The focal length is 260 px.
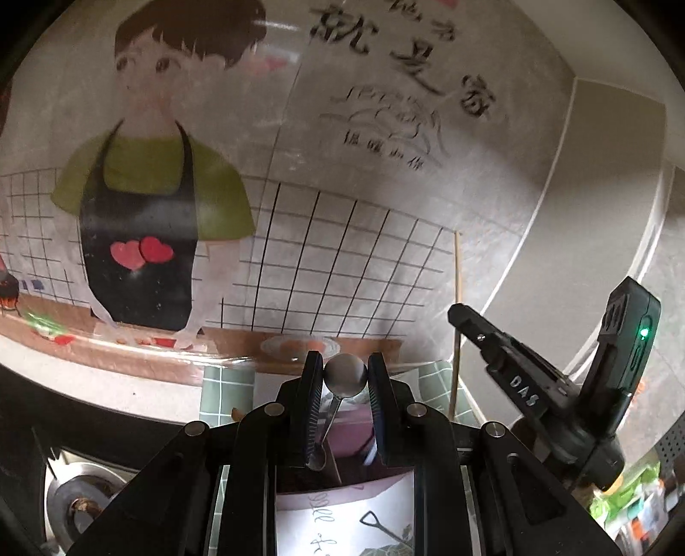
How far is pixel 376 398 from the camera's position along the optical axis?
9.1cm

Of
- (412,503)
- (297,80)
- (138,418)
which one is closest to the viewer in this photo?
(297,80)

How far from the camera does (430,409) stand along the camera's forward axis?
0.078 meters

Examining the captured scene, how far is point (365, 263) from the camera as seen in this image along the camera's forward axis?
0.315 metres

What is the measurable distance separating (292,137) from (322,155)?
0.113ft

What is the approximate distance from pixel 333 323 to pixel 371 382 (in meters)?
0.250

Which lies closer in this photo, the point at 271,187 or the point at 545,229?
the point at 271,187

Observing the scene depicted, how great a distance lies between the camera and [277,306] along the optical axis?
0.316 metres

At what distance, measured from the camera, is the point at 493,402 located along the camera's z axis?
1.249 ft

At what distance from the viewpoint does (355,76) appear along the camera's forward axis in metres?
0.188

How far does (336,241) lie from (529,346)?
1.116 feet

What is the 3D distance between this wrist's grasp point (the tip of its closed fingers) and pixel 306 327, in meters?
0.223

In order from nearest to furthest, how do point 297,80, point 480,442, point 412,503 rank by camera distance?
point 480,442 < point 297,80 < point 412,503

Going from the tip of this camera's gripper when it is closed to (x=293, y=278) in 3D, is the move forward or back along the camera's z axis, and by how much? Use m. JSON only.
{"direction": "forward", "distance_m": 0.170}

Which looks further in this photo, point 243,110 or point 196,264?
point 196,264

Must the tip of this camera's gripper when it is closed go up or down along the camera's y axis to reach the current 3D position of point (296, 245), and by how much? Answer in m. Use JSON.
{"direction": "up", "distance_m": 0.081}

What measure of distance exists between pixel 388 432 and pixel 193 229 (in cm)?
25.5

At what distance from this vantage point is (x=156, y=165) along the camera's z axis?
7.26 inches

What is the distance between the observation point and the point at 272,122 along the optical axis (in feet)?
0.651

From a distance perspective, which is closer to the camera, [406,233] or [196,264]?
[196,264]

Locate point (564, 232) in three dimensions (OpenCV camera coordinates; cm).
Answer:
(33.8, -8.6, 29.0)

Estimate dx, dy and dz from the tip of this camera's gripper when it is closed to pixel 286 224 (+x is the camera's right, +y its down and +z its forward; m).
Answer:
(-0.058, -0.101, 0.131)

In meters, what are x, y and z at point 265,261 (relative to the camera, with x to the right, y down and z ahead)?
(-0.086, -0.030, 0.279)

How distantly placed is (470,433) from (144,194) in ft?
1.005

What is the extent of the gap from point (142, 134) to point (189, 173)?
0.070 meters

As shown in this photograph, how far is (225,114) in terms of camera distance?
0.181 m

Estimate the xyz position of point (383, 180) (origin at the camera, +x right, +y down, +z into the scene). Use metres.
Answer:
(0.043, -0.115, 0.259)
